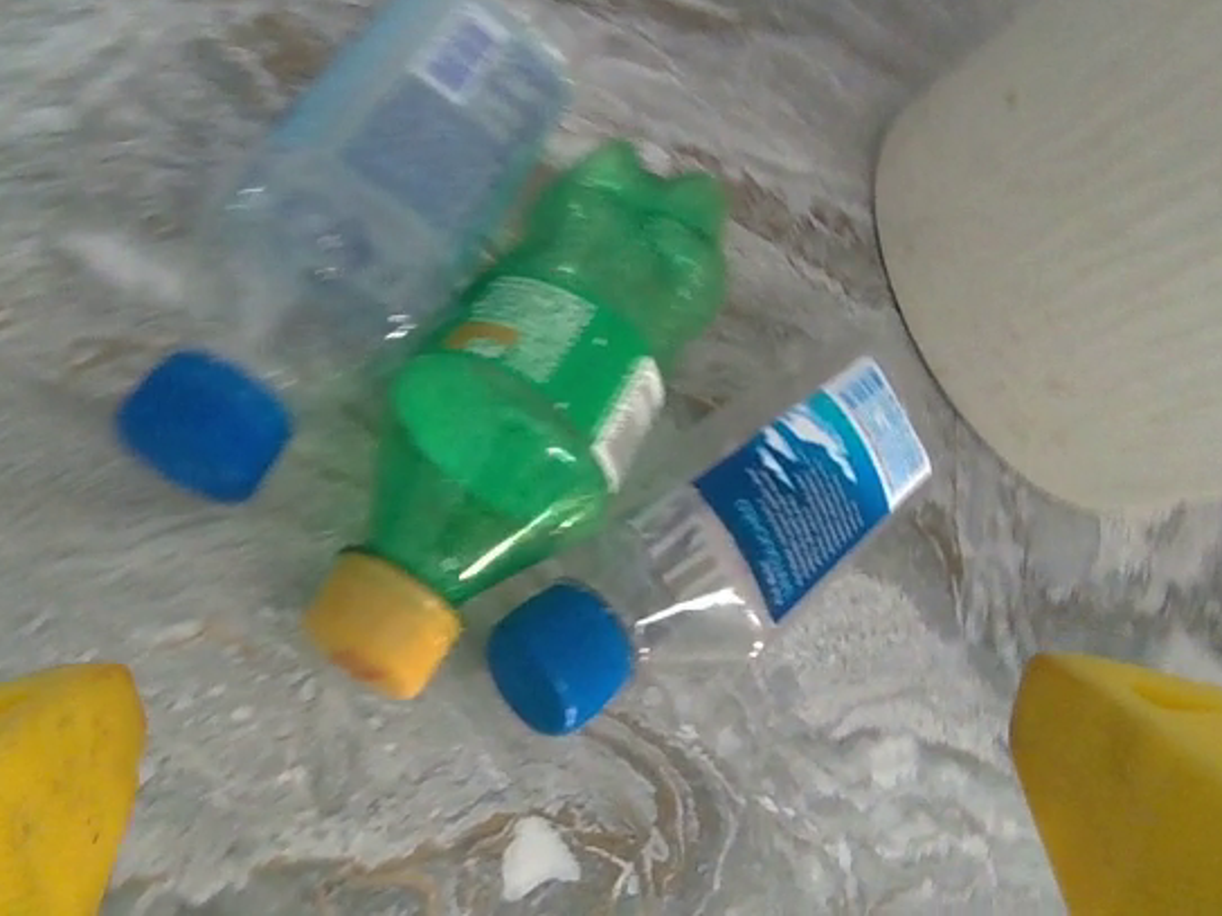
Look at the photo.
> If a laser pointer's dot moved from the blue label at (802, 494) to the orange cap at (376, 622) on a screen displaying this picture, would it travel left or right?
[1] right
[2] left
2
> Looking at a see-through print of this image from the printed side, is the green bottle at (527, 403) to the left or right of the blue cap at (196, 419)?
[1] right
[2] left
1
> Taking min over x of the image's centre point and the orange cap at (376, 622), which would be picked, the centre or the object?
[1] the object
[2] the centre
1
> If the photo were rotated 180 degrees, which side of the green bottle at (527, 403) would the blue cap at (196, 419) be on, left or right?
[1] left
[2] right
2
> Cropping slivers off the image's upper edge, which object is lost sooner, the green bottle at (527, 403) or the orange cap at (376, 622)?
[1] the orange cap
[2] the green bottle
2
